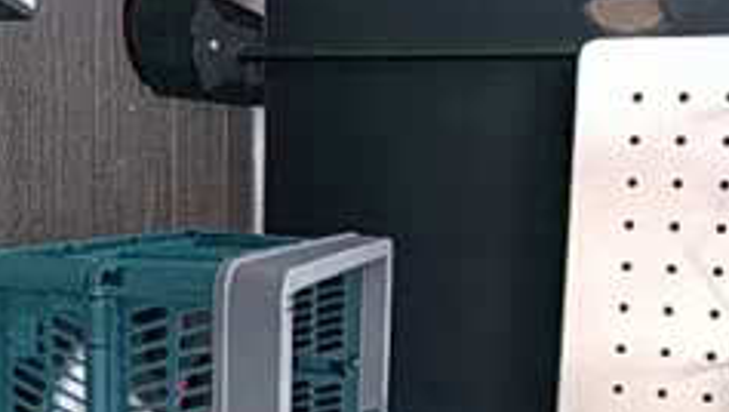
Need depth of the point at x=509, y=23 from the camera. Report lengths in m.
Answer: About 0.541 metres.
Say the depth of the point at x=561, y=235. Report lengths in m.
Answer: About 0.507 metres.
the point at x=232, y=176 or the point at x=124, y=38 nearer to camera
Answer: The point at x=124, y=38.
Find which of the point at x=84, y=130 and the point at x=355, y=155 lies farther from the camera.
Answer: The point at x=355, y=155.
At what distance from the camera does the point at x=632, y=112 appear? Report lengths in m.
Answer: About 0.464 metres.
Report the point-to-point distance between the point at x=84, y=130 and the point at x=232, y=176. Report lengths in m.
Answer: About 0.200 metres.
